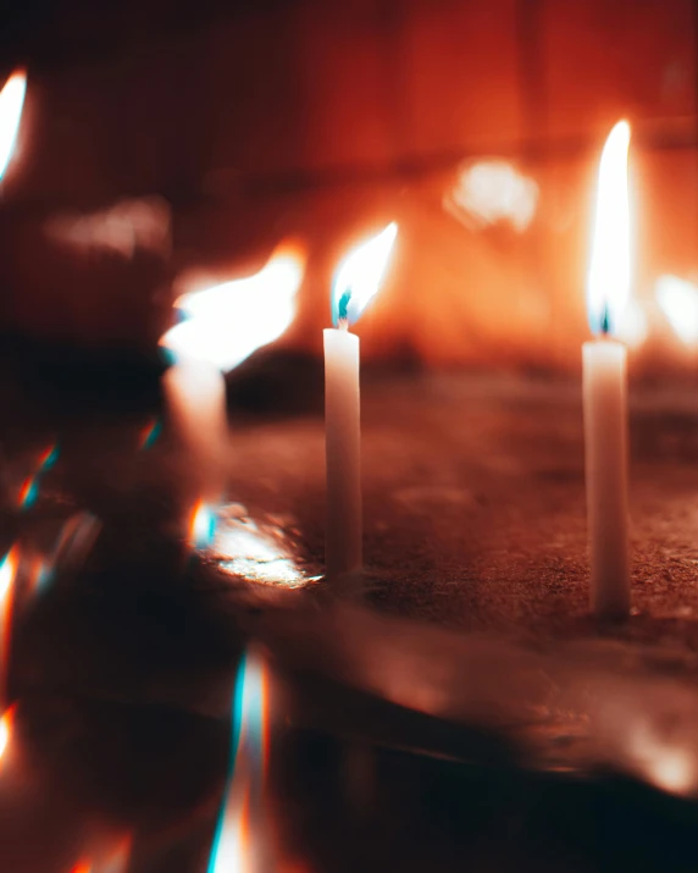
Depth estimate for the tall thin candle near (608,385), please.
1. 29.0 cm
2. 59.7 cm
1
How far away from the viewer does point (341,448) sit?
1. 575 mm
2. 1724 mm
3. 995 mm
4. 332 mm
4
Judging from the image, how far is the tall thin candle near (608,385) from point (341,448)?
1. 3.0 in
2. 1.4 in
1
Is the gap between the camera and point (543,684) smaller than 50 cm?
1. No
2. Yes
2
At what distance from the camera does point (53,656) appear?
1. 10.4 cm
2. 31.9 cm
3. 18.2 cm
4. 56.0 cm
2
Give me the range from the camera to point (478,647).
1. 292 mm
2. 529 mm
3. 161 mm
1
